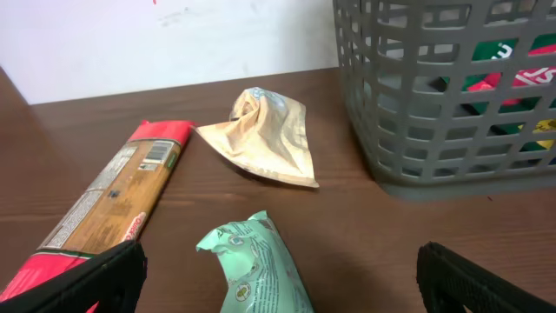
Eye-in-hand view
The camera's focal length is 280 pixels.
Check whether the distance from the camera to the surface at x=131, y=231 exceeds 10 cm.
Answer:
yes
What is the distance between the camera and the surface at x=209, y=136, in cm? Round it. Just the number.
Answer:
33
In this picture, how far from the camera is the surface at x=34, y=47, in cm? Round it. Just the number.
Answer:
55
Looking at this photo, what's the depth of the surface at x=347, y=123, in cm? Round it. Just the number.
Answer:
43
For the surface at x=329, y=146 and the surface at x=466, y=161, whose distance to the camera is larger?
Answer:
surface at x=329, y=146
